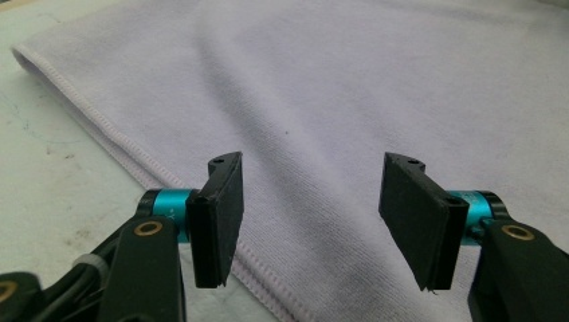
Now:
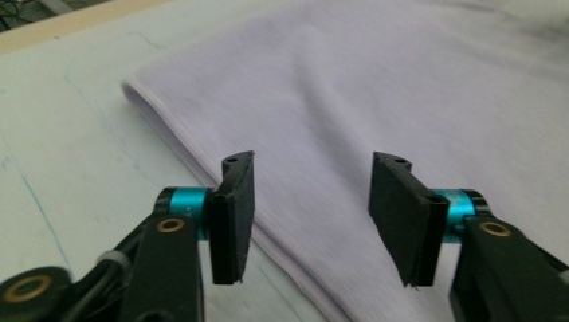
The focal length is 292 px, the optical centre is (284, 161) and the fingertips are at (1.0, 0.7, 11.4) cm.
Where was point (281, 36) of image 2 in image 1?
[188, 3]
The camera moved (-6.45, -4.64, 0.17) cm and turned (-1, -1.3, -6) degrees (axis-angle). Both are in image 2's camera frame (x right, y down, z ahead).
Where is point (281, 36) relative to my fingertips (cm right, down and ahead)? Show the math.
Same point in image 1: (188, 3)
Lens distortion: small
With the camera's turn undone = (188, 3) rotated by (1, 1.3, 6) degrees = (212, -11)
Shift in x = 212 - 281 = -69 px
Pixels from centre = 212 - 284 = -72 px
Depth = (focal length · move right - pixels from centre · move ahead) / shift = (292 · (-6.45) - (-72) · 0.17) / (-69) = (-1883.4 - (-12.24)) / (-69) = -1871.16 / (-69) = 27.1 cm
Right of the camera = (x - centre x) · depth / focal length = (281 - 284) · 27.1 / 292 = -0.3 cm
Down from the camera = (y - centre y) · depth / focal length = (36 - 161) · 27.1 / 292 = -11.6 cm
From the fingertips = (right, down, depth) - fingertips = (-0.3, -11.6, 27.1) - (1.0, 0.7, 11.4) = (-1.3, -12.3, 15.7) cm
Between the fingers? no
